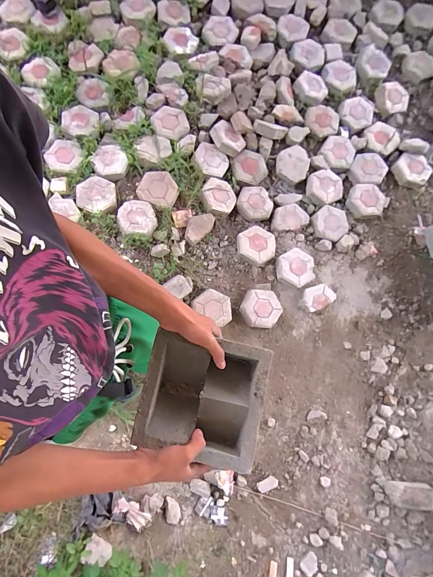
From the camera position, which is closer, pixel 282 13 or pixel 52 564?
pixel 52 564

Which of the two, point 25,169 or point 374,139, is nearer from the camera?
point 25,169

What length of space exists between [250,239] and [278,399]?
0.851 m

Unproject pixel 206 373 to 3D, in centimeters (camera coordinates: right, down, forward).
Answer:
(-2.4, 15.3, 52.1)

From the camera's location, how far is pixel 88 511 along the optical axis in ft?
3.610

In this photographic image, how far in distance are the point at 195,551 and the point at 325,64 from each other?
2.687 metres

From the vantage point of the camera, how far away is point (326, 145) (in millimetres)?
1943

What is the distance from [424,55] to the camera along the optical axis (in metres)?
2.241

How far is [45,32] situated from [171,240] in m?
1.301

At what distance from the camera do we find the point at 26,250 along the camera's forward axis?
234 millimetres

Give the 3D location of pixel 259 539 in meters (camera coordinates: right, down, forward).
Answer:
(0.187, 1.187, 1.361)

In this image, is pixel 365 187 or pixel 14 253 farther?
pixel 365 187

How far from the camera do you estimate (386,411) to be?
1.674m

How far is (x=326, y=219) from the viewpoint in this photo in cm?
183.7

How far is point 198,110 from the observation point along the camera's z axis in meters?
1.738

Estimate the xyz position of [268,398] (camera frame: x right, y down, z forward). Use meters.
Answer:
(0.246, 0.590, 1.590)

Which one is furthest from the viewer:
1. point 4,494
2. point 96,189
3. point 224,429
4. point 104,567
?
point 96,189

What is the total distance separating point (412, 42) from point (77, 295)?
2759 mm

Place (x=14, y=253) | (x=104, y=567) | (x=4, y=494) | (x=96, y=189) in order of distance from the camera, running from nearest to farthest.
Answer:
(x=14, y=253) → (x=4, y=494) → (x=104, y=567) → (x=96, y=189)

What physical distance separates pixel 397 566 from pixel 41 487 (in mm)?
1809

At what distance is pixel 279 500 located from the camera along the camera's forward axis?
4.766ft

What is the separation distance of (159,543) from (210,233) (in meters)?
1.469

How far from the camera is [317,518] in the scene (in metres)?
1.445
